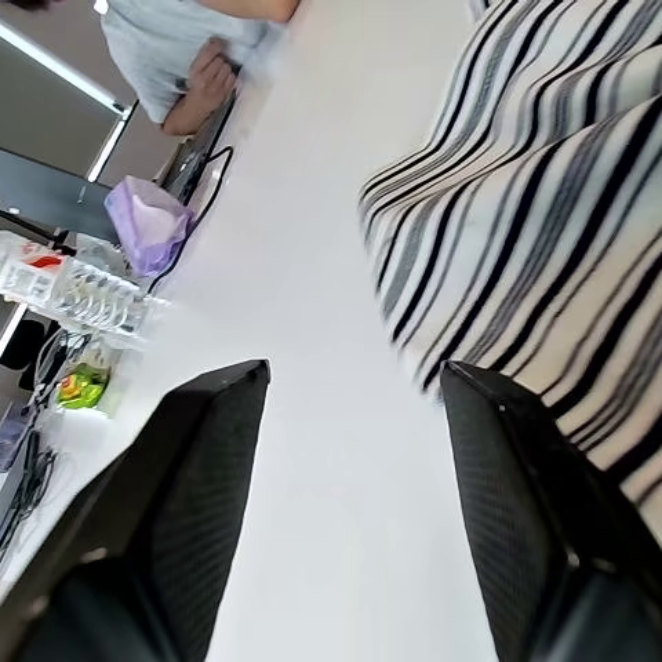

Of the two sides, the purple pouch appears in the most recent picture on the left.
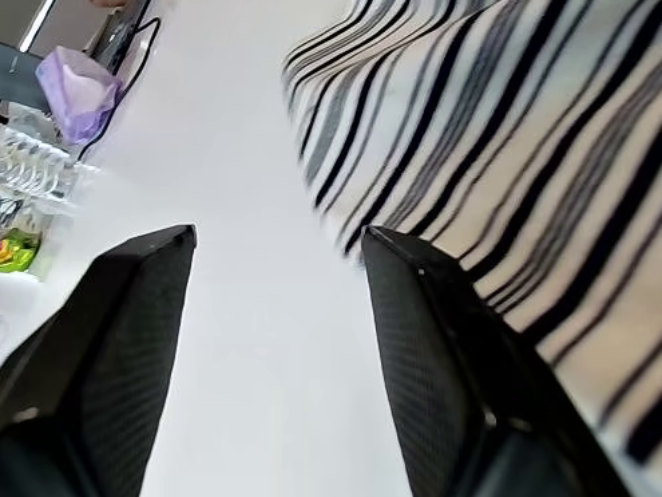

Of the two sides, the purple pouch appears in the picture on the left.
